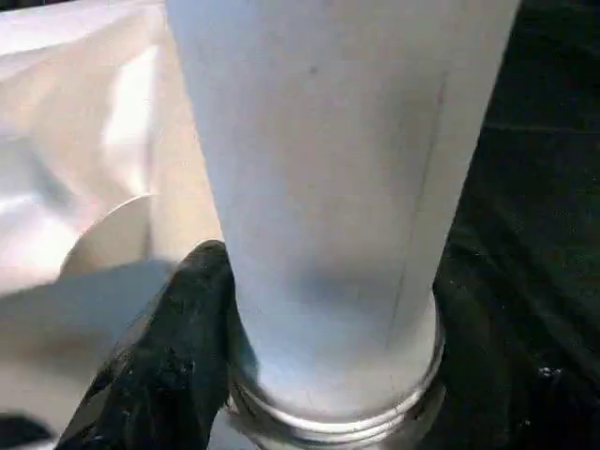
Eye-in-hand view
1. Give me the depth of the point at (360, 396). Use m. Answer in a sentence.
Seen from the camera, the point at (360, 396) lies at a depth of 0.08 meters.
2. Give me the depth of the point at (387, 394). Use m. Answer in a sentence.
Seen from the camera, the point at (387, 394) lies at a depth of 0.08 meters.
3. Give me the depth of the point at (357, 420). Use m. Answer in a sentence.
Seen from the camera, the point at (357, 420) lies at a depth of 0.08 meters.
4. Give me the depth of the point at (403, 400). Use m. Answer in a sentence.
Seen from the camera, the point at (403, 400) lies at a depth of 0.08 meters.
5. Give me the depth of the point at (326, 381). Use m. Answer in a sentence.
Seen from the camera, the point at (326, 381) lies at a depth of 0.08 meters.
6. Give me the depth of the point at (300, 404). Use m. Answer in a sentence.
Seen from the camera, the point at (300, 404) lies at a depth of 0.08 meters.
